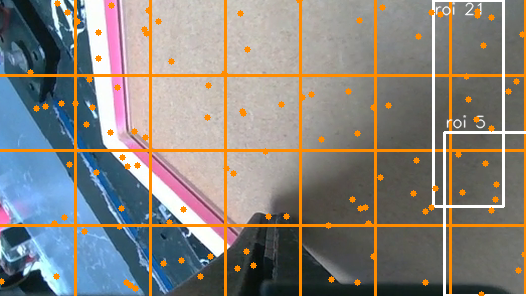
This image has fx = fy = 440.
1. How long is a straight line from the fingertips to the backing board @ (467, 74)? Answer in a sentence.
It measures 0.085 meters.
